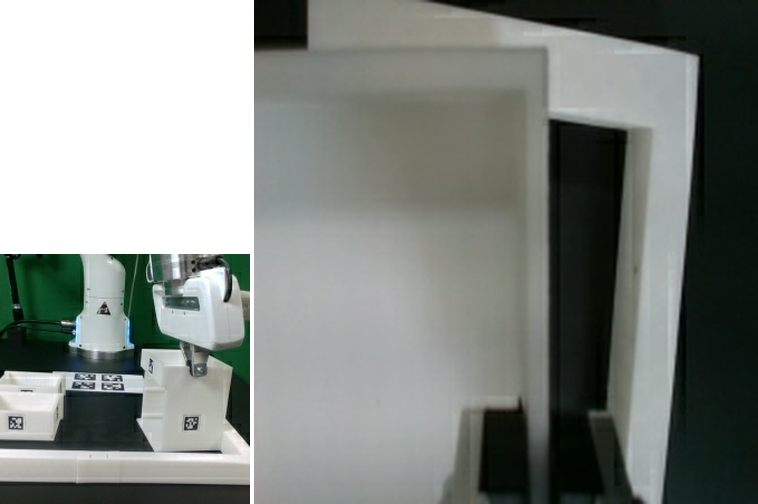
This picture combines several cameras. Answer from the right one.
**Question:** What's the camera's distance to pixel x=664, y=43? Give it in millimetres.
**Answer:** 186 millimetres

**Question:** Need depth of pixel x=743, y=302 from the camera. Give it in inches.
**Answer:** 7.9 inches

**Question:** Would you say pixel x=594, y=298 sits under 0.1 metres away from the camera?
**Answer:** no

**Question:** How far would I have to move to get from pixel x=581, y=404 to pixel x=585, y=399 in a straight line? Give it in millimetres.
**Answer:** 3 millimetres

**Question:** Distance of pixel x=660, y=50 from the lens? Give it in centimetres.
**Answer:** 15.8 centimetres

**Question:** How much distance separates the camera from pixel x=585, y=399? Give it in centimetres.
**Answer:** 20.1 centimetres

